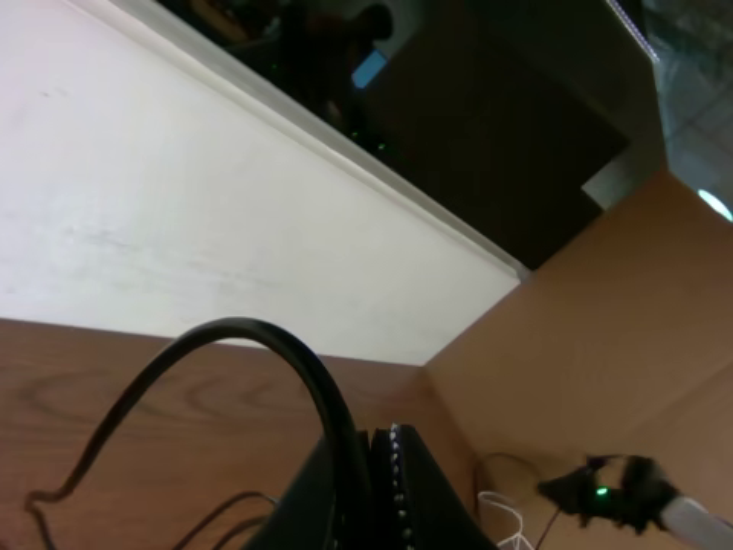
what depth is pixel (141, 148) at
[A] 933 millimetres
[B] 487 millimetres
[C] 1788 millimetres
B

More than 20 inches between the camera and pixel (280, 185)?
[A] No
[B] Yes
B

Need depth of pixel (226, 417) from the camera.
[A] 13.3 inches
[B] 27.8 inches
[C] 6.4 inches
B

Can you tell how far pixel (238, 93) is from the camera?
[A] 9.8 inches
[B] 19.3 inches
B

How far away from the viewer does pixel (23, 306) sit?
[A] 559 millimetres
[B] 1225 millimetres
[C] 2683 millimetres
A

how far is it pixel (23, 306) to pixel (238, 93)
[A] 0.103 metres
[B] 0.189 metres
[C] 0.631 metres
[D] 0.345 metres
D

